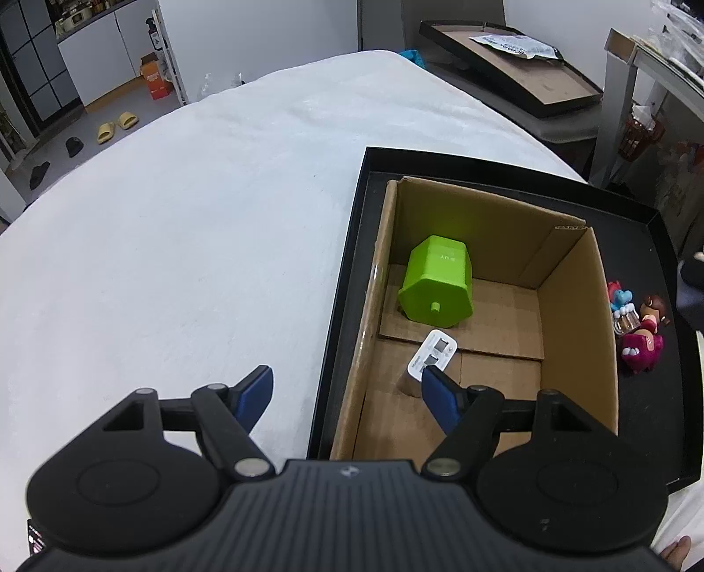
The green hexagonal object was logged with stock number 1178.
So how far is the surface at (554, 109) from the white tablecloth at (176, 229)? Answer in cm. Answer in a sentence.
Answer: Going straight from the surface at (554, 109) to the white tablecloth at (176, 229) covers 65.8 cm.
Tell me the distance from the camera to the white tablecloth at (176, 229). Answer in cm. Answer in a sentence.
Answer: In camera coordinates, the white tablecloth at (176, 229) has a depth of 32.8 cm.
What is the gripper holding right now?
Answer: The gripper isn't holding anything.
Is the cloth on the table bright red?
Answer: No, the cloth on the table is white.
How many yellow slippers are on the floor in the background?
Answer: Two
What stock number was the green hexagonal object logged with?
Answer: 1178
